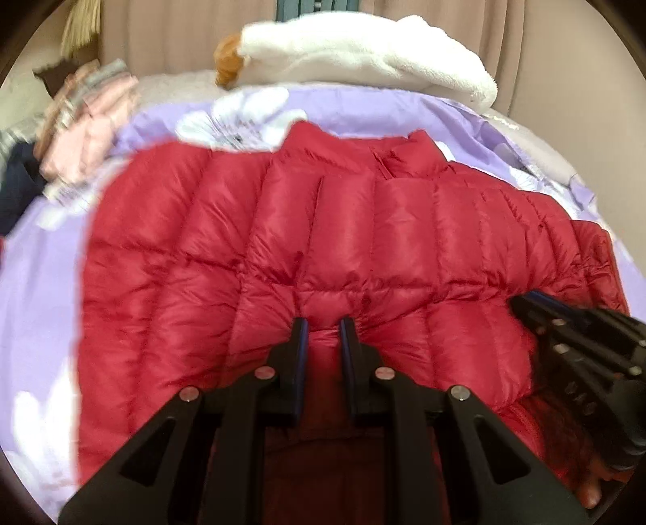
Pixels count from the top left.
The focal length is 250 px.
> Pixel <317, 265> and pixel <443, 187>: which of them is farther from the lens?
pixel <443, 187>
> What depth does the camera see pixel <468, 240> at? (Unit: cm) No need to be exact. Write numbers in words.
fourteen centimetres
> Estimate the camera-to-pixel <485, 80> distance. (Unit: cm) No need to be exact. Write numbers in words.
thirty-two centimetres
